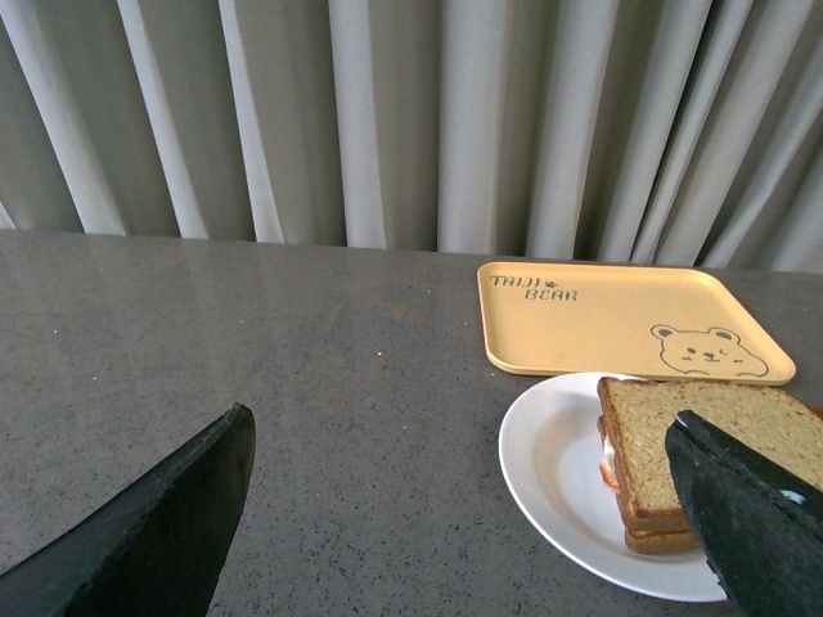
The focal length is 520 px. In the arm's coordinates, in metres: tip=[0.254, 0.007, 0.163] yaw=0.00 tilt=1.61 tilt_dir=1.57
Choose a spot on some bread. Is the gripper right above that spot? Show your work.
Bread: pixel (764, 417)
Where the gripper would land: below the image
Gap right in the image ≈ 0.239 m
Gap up in the image ≈ 0.198 m
Image right, in the arm's axes = (cos(yaw), sin(yaw)) = (cos(0.00), sin(0.00)) = (1.000, 0.000)
Image up, in the arm's axes = (-sin(yaw), cos(yaw)) = (0.000, 1.000)
Move = gap right * image right + gap up * image up = 0.239 * (1.000, 0.000) + 0.198 * (0.000, 1.000) = (0.239, 0.198) m
Target = tip + move = (0.254, 0.007) + (0.239, 0.198) = (0.493, 0.205) m
Distance to move = sqrt(0.239^2 + 0.198^2) = 0.310 m
Lined up (within 0.02 m)? 0.310 >= 0.02, so no
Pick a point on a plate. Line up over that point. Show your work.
Plate: pixel (549, 437)
Where the gripper would land: below the image
Gap right in the image ≈ 0.108 m
Gap up in the image ≈ 0.239 m
Image right, in the arm's axes = (cos(yaw), sin(yaw)) = (cos(0.00), sin(0.00)) = (1.000, 0.000)
Image up, in the arm's axes = (-sin(yaw), cos(yaw)) = (0.000, 1.000)
Move = gap right * image right + gap up * image up = 0.108 * (1.000, 0.000) + 0.239 * (0.000, 1.000) = (0.108, 0.239) m
Target = tip + move = (0.254, 0.007) + (0.108, 0.239) = (0.362, 0.246) m
Distance to move = sqrt(0.108^2 + 0.239^2) = 0.262 m
Already lined up (within 0.02 m)? 0.262 >= 0.02, so no
